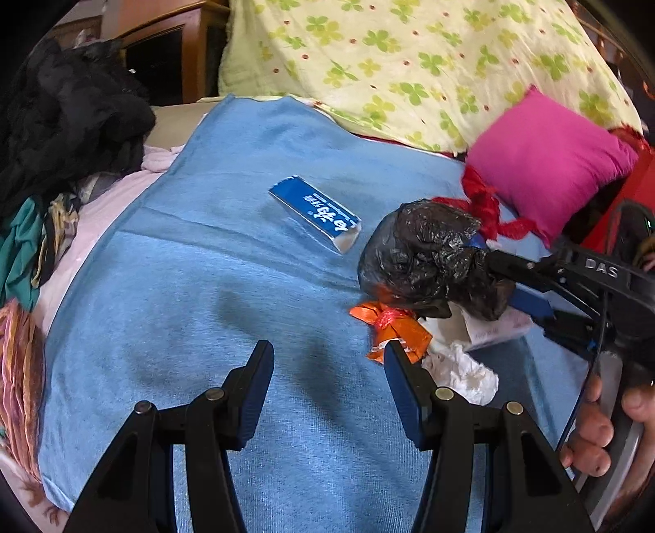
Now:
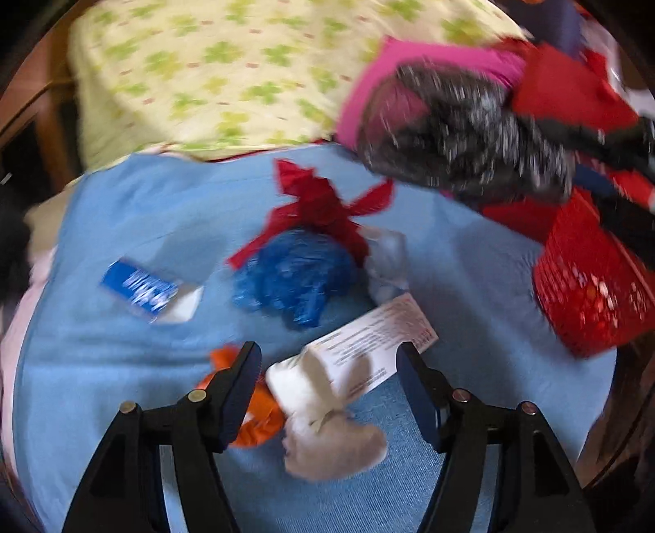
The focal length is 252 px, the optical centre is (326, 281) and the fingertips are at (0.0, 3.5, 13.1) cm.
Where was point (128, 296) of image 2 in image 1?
[308, 209]
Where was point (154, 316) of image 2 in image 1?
[332, 236]
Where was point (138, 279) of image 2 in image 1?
[320, 200]
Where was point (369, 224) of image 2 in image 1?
[501, 244]
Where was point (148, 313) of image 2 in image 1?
[325, 231]
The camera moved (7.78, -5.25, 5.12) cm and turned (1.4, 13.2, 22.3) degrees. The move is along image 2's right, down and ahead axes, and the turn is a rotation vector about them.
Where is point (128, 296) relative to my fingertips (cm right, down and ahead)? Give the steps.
Match in image 1: (308, 209)
Lens distortion: too large to triangulate
Depth ≈ 16.7 cm
Right of the camera ≈ -17.0 cm
Down from the camera ≈ 1.3 cm
From the fingertips = (right, down, depth) - fingertips = (-17.0, 1.3, 16.7) - (0.0, 3.5, 13.1) = (-17.0, -2.2, 3.6) cm
Between the fingers? no
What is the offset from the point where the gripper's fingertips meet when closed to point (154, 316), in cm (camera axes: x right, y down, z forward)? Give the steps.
Match in image 1: (332, 236)
Lens distortion: too large to triangulate
Depth ≈ 16.4 cm
Right of the camera ≈ -13.6 cm
Down from the camera ≈ 2.8 cm
From the fingertips = (right, down, depth) - fingertips = (-13.6, 2.8, 16.4) - (0.0, 3.5, 13.1) = (-13.6, -0.7, 3.3) cm
Between the fingers? no
